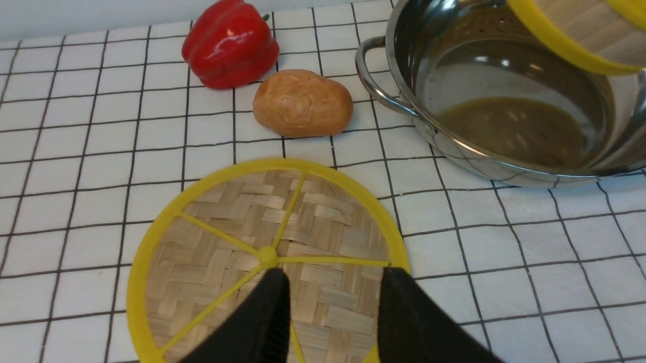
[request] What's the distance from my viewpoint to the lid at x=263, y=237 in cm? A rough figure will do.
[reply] Approximately 35 cm
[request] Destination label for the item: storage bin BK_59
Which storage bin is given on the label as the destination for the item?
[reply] The destination given on the label is storage bin BK_59.
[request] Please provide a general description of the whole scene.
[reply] A white surface with a dark grid pattern holds a red, pepper-like item, a brown, potato-like item, a round woven disc with a yellow rim and a shiny metal pot. Part of a second yellow-rimmed disc is visible over the pot at the upper right. The blurred dark fingers of a gripper appear at the bottom edge.
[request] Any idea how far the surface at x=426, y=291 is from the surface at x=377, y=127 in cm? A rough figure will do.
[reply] Approximately 17 cm
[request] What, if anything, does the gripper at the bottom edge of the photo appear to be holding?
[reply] The gripper does not appear to be holding anything.
